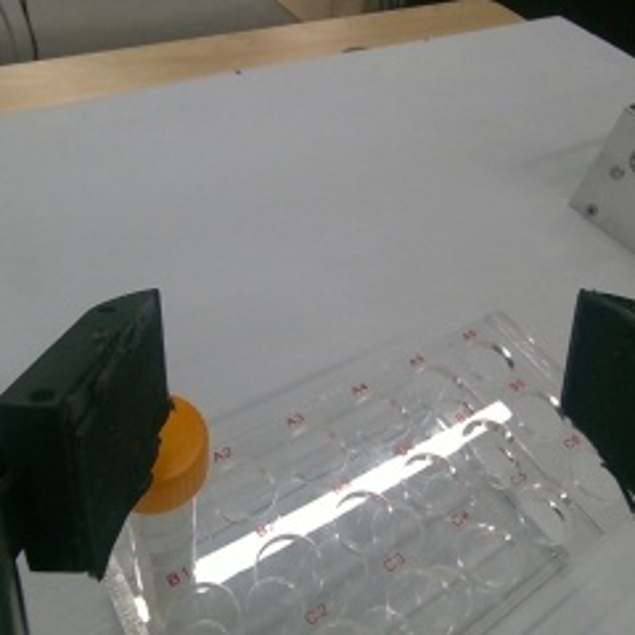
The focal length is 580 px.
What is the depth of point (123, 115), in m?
0.39
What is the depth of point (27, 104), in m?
0.41
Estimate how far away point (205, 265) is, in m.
0.31
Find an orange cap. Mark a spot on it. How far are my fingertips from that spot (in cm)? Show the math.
Where the fingertips would meet: at (357, 327), depth ≈ 11.2 cm
Orange cap: at (183, 437), depth ≈ 9.0 cm
Ahead = object depth − fingertip depth = 9.0 − 11.2 = -2.2 cm
Right of the fingertips ≈ -2.9 cm
Down from the fingertips ≈ 1.7 cm
Straight-line distance = √(ahead² + right² + down²) = √((-2.2)² + (-2.9)² + 1.7²) = 4.0 cm
